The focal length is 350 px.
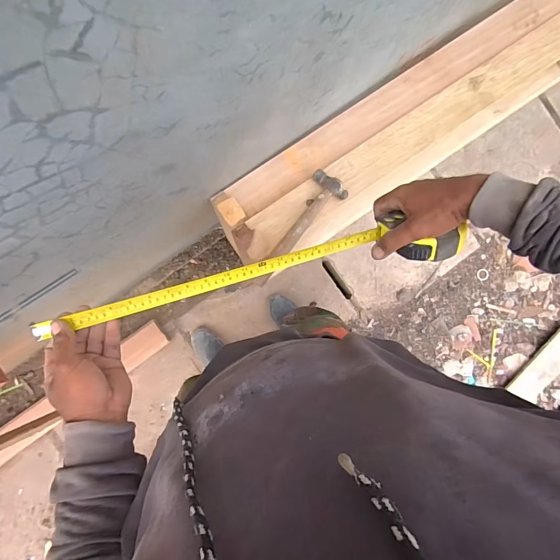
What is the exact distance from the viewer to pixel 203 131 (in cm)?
55.4

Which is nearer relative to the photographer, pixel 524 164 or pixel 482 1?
pixel 482 1

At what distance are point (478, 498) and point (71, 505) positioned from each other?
1.284 ft

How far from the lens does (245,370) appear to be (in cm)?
34.8

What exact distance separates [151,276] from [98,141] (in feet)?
3.40

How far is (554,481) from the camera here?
0.16 m

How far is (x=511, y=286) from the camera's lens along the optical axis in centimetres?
155.7

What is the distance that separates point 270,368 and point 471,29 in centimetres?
117.3

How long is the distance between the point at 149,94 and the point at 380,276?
122.5 centimetres

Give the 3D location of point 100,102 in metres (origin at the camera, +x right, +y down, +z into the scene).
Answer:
(-0.179, -0.176, 0.351)

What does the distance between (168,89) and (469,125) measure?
56.65 inches

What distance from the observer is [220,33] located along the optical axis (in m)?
0.38

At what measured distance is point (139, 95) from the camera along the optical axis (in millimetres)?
376

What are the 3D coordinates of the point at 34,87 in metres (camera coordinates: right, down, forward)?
(-0.201, -0.157, 0.288)

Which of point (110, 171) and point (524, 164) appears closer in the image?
point (110, 171)

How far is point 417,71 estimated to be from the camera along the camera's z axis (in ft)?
3.21

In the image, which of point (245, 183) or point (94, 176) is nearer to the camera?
point (94, 176)

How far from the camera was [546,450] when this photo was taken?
180 mm

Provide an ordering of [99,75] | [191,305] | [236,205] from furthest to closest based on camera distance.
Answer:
[191,305], [236,205], [99,75]

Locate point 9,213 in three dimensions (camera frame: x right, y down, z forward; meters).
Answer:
(-0.326, -0.080, 0.425)

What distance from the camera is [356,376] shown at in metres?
0.28

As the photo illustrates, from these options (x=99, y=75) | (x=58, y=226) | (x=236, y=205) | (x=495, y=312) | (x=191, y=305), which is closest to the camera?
(x=99, y=75)

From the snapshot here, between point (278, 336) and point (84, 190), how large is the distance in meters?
0.33
